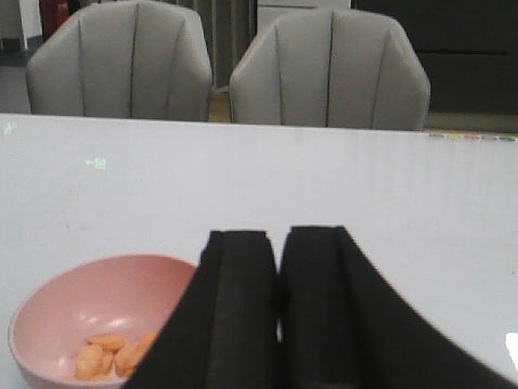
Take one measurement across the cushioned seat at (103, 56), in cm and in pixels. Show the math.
Real size ~ 43.9 cm
Edges: (35, 54), (208, 61)
Apparent size = sqrt((208 - 35)**2 + (61 - 54)**2) = 173 px
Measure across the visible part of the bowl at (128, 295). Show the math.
Real size ~ 7.7 cm
Edges: (46, 282), (131, 340)
Apparent size = sqrt((131 - 46)**2 + (340 - 282)**2) = 103 px
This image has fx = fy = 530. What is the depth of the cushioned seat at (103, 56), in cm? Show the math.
Distance = focal length * real size / apparent size = 530 * 43.9 / 173 = 134.5 cm
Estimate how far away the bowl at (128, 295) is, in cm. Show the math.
Distance = focal length * real size / apparent size = 530 * 7.7 / 103 = 39.6 cm
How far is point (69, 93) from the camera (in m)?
1.396
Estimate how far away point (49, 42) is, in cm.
137.8
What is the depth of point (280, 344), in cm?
8.5
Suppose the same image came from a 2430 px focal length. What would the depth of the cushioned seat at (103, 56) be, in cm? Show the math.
Distance = focal length * real size / apparent size = 2430 * 43.9 / 173 = 616.6 cm
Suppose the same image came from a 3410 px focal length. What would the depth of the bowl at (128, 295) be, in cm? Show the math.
Distance = focal length * real size / apparent size = 3410 * 7.7 / 103 = 254.9 cm
